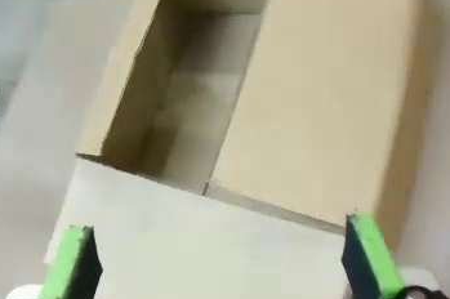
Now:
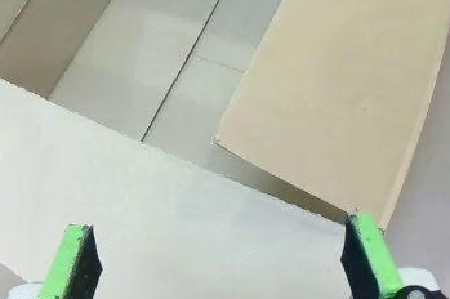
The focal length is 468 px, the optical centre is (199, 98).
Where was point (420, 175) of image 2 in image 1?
[440, 165]
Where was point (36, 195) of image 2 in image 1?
[117, 240]
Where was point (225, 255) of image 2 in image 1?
[242, 265]
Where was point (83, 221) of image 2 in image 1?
[148, 253]
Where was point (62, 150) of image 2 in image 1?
[131, 203]
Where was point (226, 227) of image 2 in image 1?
[241, 243]
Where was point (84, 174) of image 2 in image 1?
[146, 219]
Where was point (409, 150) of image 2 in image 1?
[375, 153]
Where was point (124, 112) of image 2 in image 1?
[193, 162]
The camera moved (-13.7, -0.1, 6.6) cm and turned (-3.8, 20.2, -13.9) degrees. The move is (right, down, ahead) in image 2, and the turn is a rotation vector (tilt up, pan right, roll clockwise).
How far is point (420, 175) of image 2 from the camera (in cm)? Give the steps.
Match in image 1: (440, 165)
Lens distortion: too large to triangulate
Depth by eye ≈ 37.5 cm
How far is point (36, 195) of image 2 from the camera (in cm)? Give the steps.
Match in image 1: (117, 240)
Lens distortion: too large to triangulate
Depth by eye ≈ 33.0 cm
